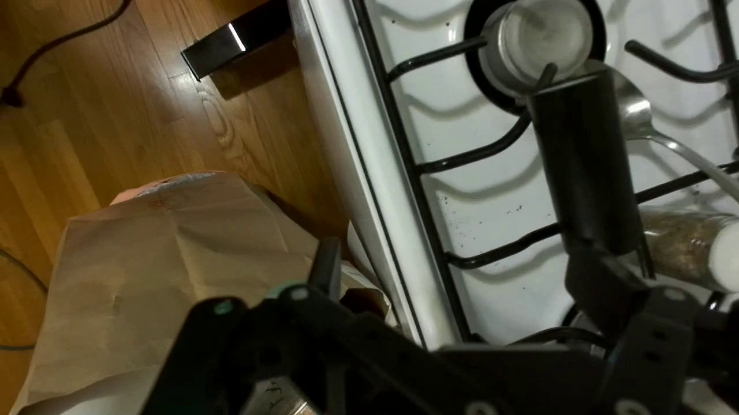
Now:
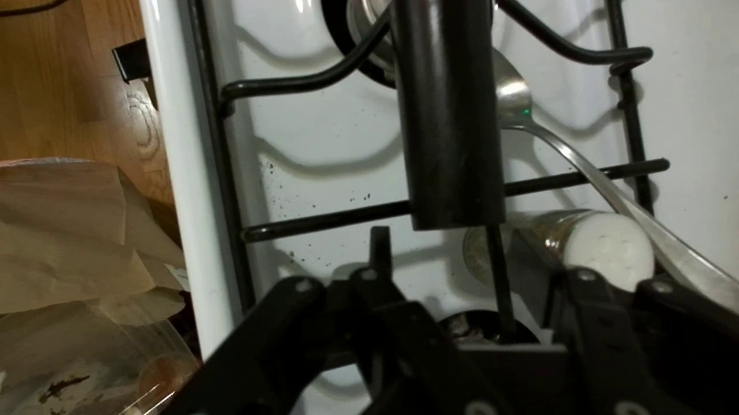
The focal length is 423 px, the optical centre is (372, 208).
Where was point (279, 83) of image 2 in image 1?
[474, 156]
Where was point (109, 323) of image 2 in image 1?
hidden
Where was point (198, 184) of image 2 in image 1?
[410, 228]
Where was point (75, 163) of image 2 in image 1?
[207, 178]
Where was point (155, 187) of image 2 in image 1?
[239, 171]
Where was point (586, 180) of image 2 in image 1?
[707, 176]
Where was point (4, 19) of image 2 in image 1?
[78, 39]
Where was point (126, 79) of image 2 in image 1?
[198, 78]
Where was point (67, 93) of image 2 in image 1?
[147, 98]
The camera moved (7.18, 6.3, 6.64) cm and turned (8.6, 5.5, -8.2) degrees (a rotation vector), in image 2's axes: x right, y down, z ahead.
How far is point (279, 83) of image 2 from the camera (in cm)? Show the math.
Same point in image 1: (474, 156)
Lens distortion: small
Without the rotation = (474, 156) rotated by (-8.6, -5.5, 8.2) degrees = (433, 232)
Parallax in x = 433 - 279 = 154 px
Pixels from centre = 433 - 372 = 61 px
Depth = (focal length * move right - pixels from centre * move ahead) / parallax = (423 * 7.18 - 61 * 6.64) / 154 = (3037.14 - 405.04) / 154 = 2632.1 / 154 = 17.1 cm
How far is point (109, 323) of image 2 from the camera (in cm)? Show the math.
Same point in image 1: hidden, so can't triangulate
Estimated depth ≈ 33.9 cm
